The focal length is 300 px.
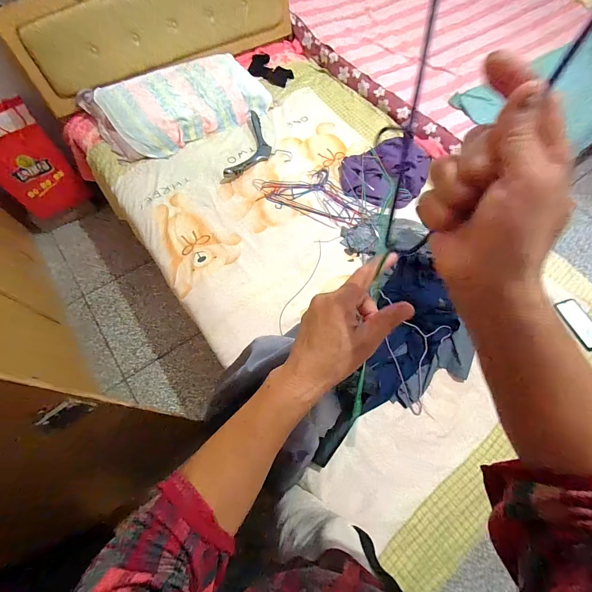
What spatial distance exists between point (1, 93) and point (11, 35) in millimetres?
322

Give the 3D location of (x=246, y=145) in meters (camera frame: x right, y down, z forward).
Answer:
(-0.205, -0.624, 1.238)

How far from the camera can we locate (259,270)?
39.89 inches

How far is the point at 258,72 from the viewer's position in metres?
1.512

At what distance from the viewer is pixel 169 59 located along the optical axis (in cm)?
128.8

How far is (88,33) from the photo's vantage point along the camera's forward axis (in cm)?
112.4

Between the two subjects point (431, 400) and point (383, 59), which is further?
point (383, 59)

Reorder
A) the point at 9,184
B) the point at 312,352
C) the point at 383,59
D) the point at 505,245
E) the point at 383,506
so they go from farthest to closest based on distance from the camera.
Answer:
the point at 383,59, the point at 9,184, the point at 383,506, the point at 312,352, the point at 505,245

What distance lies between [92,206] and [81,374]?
0.944 metres

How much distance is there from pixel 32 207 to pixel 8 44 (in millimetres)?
611

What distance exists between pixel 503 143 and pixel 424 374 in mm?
813

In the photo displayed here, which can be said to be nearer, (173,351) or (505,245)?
(505,245)

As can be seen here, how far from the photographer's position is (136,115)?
1.156 meters

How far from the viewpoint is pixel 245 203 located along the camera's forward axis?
1114 mm

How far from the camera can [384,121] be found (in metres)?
1.336

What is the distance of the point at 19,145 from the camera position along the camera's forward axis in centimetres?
123.0

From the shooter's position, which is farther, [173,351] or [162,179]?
[173,351]

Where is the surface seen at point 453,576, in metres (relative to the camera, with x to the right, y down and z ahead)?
(0.361, 0.641, 0.689)

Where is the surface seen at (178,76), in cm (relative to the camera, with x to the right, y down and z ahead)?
(-48.8, -90.9, 123.8)

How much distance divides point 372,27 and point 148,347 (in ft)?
6.655

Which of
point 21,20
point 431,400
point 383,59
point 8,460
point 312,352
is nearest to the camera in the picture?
point 312,352

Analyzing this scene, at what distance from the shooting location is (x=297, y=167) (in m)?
1.211

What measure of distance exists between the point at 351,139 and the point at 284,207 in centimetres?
48.4
